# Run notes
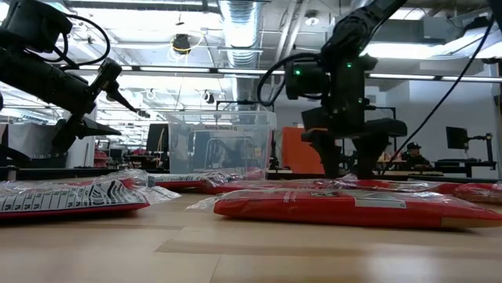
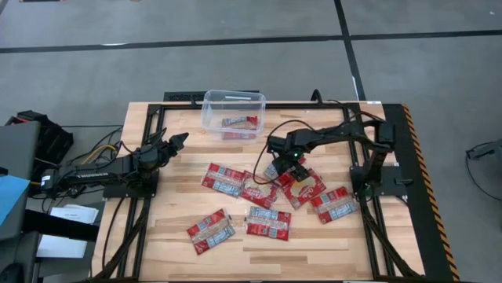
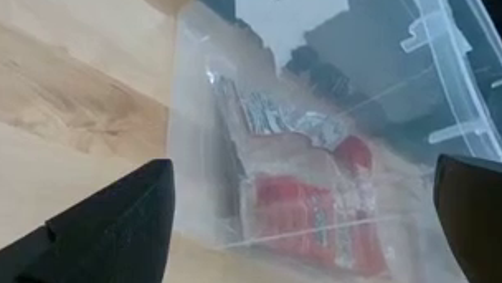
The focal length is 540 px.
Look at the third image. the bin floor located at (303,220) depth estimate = 23.9cm
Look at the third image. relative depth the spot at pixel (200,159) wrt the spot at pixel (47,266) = 22.6cm
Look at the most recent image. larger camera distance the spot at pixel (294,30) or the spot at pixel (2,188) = The spot at pixel (294,30)
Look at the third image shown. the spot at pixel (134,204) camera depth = 8.5cm
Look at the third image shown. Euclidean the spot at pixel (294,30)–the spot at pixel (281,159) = 6.1cm
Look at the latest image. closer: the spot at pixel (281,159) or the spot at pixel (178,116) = The spot at pixel (281,159)
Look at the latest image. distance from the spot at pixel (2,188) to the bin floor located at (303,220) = 12.2cm
